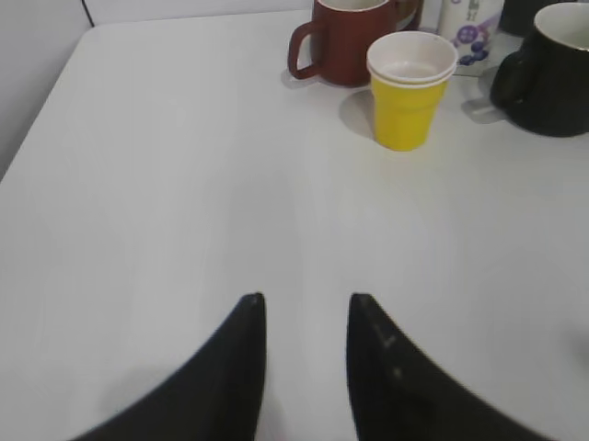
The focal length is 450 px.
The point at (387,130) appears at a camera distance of 40.3 cm.
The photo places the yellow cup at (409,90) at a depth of 36.3 cm.
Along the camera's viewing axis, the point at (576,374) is 27.3 cm out.
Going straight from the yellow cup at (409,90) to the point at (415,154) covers 6.7 cm.
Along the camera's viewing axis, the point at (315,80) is 49.5 cm out.
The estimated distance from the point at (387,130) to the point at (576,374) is 22.9 cm.
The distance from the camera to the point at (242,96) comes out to 48.2 cm.
